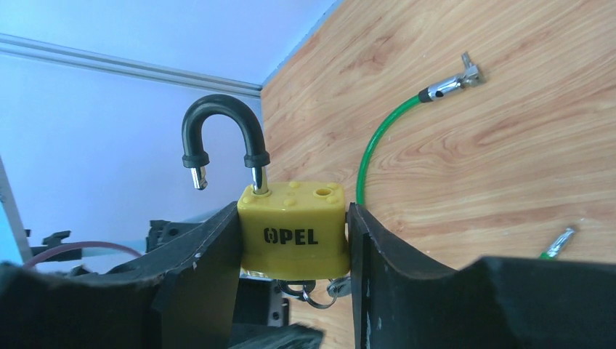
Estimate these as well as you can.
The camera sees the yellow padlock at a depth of 5 inches.
